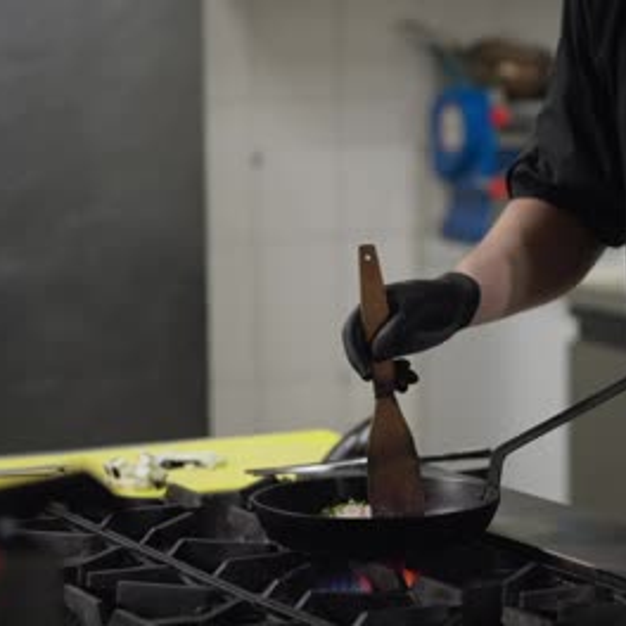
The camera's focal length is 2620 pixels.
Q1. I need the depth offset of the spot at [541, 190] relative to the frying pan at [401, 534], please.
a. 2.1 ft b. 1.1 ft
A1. a

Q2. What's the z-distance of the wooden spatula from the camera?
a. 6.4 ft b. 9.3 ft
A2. b

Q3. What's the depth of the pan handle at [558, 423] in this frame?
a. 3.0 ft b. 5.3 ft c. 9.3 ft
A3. c

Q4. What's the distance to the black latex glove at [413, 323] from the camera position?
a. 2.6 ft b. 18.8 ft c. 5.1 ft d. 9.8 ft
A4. d

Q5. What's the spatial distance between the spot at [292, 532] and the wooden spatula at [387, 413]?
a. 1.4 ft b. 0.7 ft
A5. b

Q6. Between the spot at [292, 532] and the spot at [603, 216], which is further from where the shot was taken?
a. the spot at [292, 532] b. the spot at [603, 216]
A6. b

